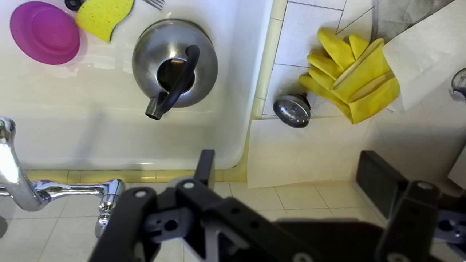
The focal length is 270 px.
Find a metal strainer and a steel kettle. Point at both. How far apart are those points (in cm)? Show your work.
Metal strainer: pixel (291, 112), depth ~ 54.0 cm
Steel kettle: pixel (156, 51), depth ~ 53.8 cm
Difference across the image ~ 29.9 cm
Depth difference = 54.0 - 53.8 = 0.2 cm
Distance = sqrt(difference across the image**2 + depth difference**2) = sqrt(29.9**2 + 0.2**2) = 29.9 cm
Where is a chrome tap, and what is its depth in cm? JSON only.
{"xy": [22, 193], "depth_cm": 35.0}
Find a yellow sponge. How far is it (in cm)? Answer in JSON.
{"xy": [106, 15], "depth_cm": 55.4}
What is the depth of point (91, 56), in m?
0.600
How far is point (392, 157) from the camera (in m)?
0.690
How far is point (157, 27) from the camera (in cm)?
55.6
